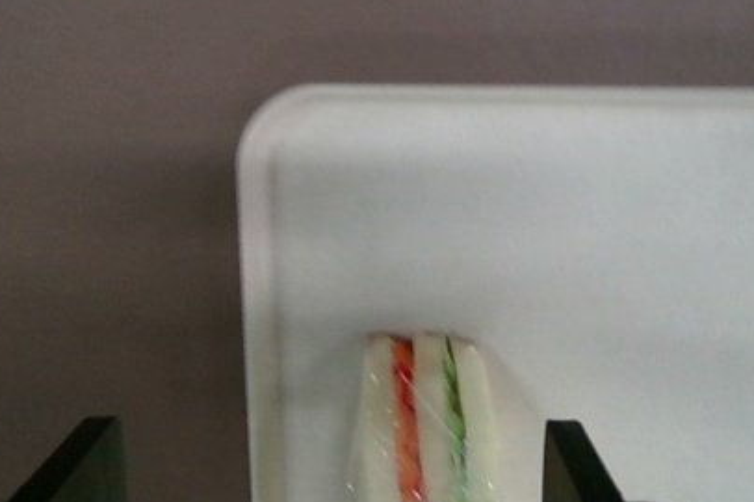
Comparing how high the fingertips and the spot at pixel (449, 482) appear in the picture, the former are higher.
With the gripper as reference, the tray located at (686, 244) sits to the right.
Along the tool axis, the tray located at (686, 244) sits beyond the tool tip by 0.113 m.
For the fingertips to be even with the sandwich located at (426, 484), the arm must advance 0.080 m.
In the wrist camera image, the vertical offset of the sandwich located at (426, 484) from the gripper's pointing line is 0.062 m down.
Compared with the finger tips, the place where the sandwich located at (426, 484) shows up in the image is lower.
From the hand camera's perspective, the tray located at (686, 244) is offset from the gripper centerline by 0.016 m up.
